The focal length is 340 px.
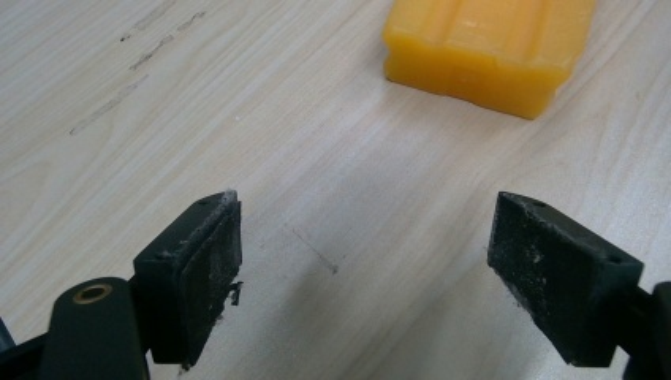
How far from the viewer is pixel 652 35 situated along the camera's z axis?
0.496 feet

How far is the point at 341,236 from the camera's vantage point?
13.5cm

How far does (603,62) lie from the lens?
0.149 meters

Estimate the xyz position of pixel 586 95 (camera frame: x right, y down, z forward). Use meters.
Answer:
(0.106, -0.040, 0.144)

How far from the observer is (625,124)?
137 millimetres

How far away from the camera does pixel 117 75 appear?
18.5 centimetres

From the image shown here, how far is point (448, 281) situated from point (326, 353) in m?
0.050

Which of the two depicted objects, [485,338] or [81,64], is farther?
[81,64]

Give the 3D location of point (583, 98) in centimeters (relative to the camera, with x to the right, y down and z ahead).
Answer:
(10.4, -3.9, 14.4)

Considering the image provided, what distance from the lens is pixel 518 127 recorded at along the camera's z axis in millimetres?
142

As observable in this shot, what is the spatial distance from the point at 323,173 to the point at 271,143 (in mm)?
29

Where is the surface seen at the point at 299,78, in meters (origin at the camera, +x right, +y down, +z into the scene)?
(-0.017, -0.054, 0.167)

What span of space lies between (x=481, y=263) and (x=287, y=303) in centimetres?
7.3

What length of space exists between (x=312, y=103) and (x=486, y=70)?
7.5 centimetres

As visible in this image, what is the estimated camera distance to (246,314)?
0.421ft

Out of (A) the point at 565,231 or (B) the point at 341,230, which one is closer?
(A) the point at 565,231

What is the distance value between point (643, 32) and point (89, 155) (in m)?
0.263

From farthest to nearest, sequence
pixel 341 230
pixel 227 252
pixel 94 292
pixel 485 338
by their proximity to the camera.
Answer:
pixel 341 230 → pixel 485 338 → pixel 227 252 → pixel 94 292

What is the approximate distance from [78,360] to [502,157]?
14.3 cm

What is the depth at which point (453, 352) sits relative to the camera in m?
0.115

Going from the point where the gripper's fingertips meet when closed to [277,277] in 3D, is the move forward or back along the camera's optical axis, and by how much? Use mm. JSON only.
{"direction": "forward", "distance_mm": 19}

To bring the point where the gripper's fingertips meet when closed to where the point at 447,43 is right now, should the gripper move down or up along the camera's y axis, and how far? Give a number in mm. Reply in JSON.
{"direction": "up", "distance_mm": 62}

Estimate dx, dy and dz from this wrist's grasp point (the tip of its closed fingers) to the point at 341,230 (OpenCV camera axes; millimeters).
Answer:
(-7, 8, 22)

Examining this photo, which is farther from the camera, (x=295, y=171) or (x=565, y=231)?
(x=295, y=171)

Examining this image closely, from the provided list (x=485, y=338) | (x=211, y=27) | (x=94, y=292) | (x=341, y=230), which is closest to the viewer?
(x=94, y=292)

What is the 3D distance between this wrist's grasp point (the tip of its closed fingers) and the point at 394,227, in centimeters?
2.5

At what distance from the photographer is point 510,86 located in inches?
5.08
